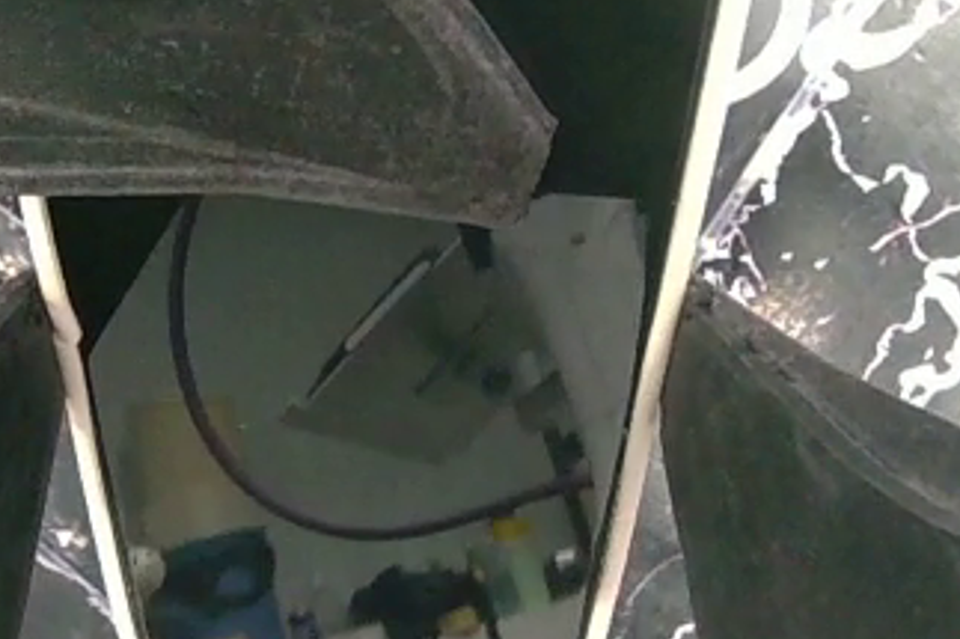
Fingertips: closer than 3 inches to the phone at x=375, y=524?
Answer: Yes
